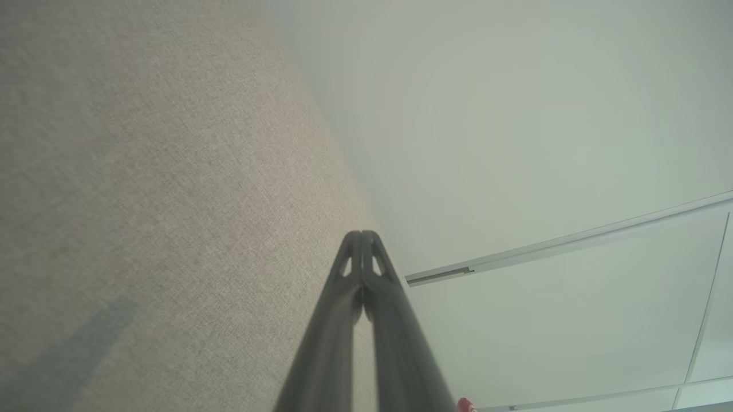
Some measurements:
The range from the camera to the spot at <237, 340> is 0.172m.
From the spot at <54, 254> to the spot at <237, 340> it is 0.103m.
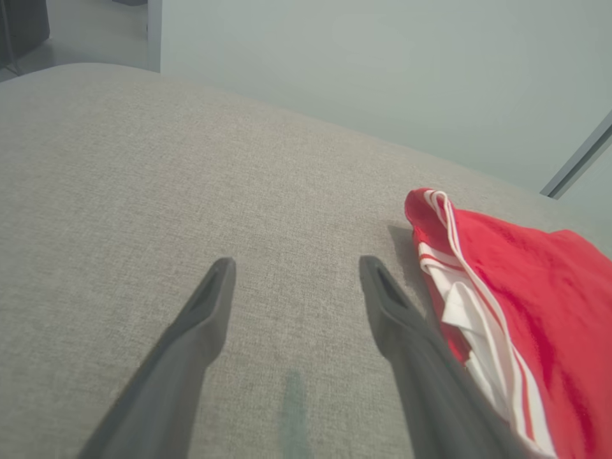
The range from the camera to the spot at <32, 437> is 0.107m.
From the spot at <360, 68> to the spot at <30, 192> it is 0.587m.
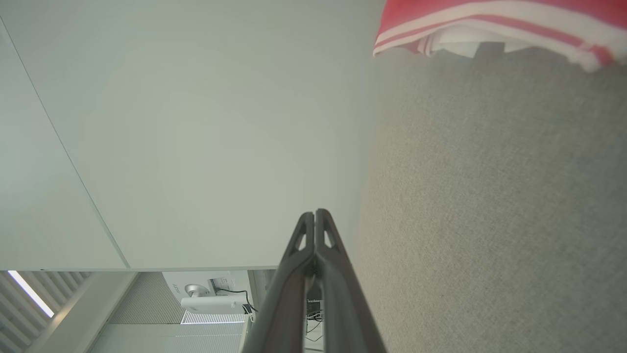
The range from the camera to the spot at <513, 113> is 0.141m.
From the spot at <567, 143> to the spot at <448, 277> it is 0.136m.
